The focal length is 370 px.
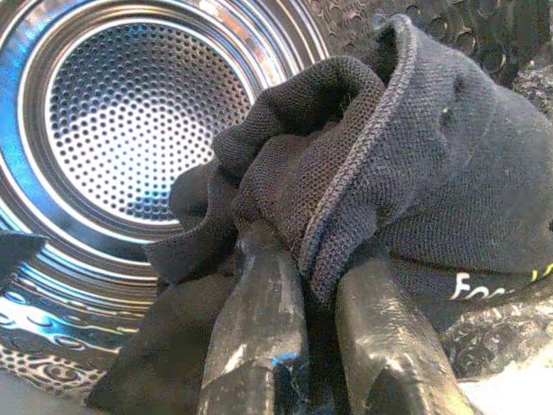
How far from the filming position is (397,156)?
72 millimetres

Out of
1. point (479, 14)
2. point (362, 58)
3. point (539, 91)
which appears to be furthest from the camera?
point (479, 14)

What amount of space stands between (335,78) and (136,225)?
1.652ft

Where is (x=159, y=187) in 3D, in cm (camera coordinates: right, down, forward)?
(-18.0, -3.1, 55.2)

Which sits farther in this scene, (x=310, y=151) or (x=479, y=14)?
(x=479, y=14)

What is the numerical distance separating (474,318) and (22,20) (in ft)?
1.870

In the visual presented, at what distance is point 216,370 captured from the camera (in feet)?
0.181

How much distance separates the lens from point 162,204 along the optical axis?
0.549m

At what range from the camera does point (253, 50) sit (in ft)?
1.945

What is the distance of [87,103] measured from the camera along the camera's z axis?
51.5 cm

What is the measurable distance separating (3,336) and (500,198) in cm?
41.0

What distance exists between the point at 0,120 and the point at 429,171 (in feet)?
1.770

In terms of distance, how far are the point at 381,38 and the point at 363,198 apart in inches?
1.59

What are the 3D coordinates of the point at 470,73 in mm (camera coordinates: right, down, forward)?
(43, -30, 80)

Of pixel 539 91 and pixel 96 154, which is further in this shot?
pixel 96 154

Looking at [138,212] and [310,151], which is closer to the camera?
[310,151]

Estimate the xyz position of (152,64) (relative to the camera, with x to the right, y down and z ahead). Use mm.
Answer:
(-190, -220, 550)

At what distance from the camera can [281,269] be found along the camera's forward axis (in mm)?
69

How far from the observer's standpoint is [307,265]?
0.232 ft

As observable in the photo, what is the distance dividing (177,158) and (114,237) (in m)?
0.152

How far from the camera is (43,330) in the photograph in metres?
0.362

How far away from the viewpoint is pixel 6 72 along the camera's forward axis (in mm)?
447

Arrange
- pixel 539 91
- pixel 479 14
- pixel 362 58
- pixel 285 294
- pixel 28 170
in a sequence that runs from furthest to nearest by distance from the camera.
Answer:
1. pixel 28 170
2. pixel 479 14
3. pixel 539 91
4. pixel 362 58
5. pixel 285 294
